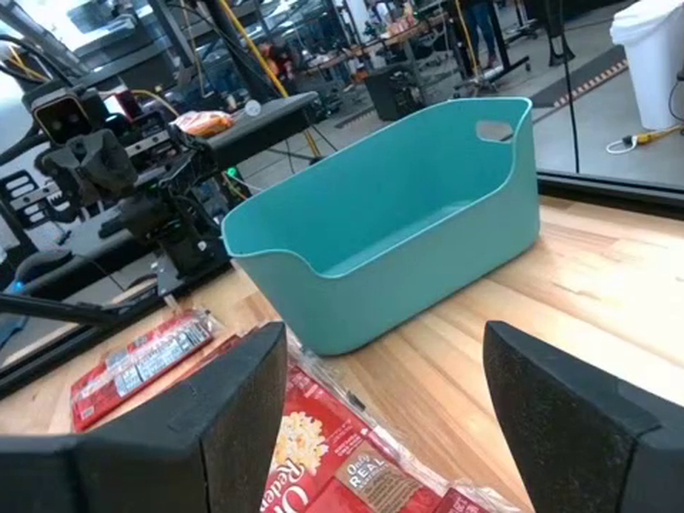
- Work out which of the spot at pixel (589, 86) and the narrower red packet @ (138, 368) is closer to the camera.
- That would be the narrower red packet @ (138, 368).
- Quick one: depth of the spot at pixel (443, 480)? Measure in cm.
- Approximately 24.9 centimetres.
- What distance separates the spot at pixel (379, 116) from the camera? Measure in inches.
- 192.0 inches or so.
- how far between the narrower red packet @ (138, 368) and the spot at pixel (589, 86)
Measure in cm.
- It comes to 370.0 centimetres.
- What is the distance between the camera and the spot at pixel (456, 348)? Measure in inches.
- Approximately 13.3 inches.
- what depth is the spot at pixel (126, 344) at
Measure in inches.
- It's 24.5 inches away.
